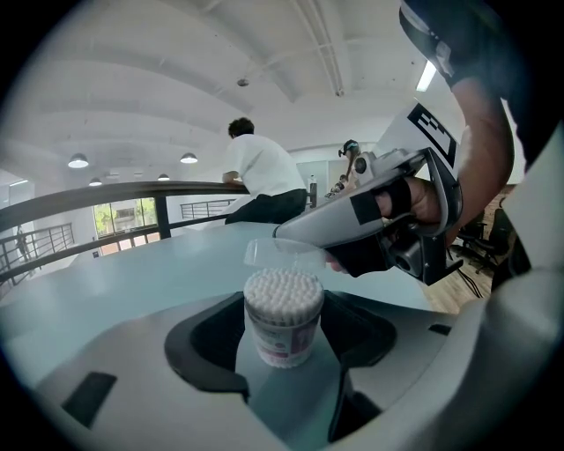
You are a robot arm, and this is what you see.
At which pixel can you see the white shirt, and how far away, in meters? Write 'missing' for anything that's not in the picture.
[256, 172], 0.89 m
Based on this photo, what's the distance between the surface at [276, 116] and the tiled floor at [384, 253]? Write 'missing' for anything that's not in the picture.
missing
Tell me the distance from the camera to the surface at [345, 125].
about 2.39 m
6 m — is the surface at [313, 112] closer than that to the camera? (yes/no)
yes
